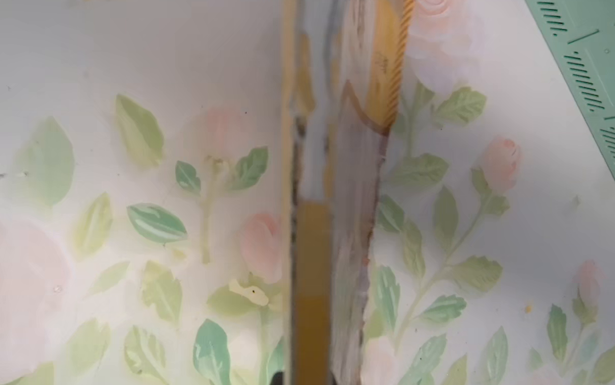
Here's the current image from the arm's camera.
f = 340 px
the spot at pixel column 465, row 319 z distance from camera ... 308 millimeters
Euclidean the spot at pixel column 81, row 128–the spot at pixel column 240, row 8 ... 126 millimeters
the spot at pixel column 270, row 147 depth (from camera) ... 243 millimeters
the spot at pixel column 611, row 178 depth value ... 386 millimeters
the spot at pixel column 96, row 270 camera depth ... 205 millimeters
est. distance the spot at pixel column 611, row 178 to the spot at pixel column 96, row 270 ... 496 millimeters
